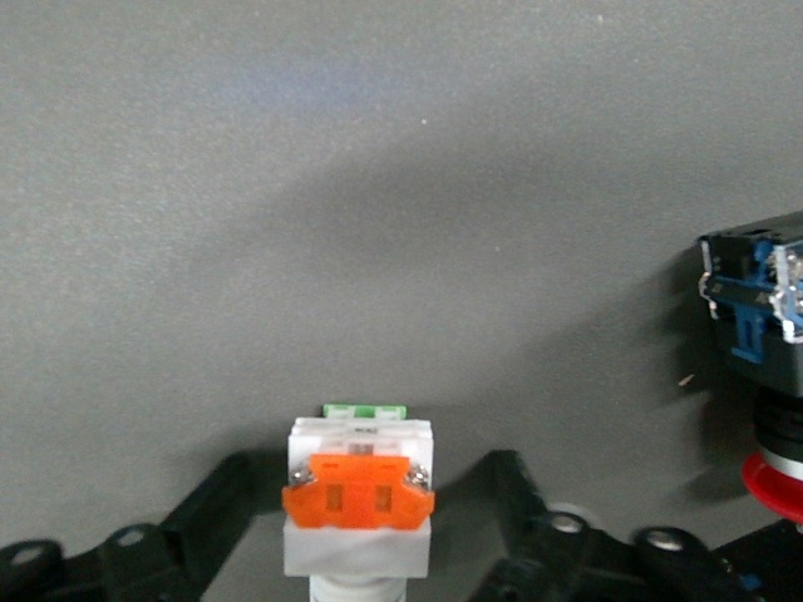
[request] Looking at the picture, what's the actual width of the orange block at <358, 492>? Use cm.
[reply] Around 1.8 cm across.
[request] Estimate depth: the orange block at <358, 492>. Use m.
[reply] Close to 0.119 m.
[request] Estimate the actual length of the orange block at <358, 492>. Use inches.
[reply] Approximately 1.5 in.
